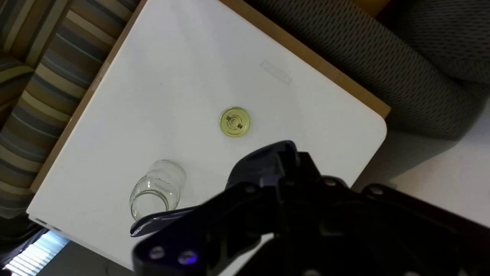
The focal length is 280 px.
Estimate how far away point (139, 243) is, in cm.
8.8
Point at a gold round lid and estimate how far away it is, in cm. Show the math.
Location: (234, 119)
Endpoints: (219, 122), (249, 122)
Span in pixels = 249 - 219 = 30 px
Actual span ~ 6.6 cm
Distance = focal length * actual span / span in pixels = 280 * 6.6 / 30 = 61.6 cm
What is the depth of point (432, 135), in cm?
83.0
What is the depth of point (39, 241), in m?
1.14
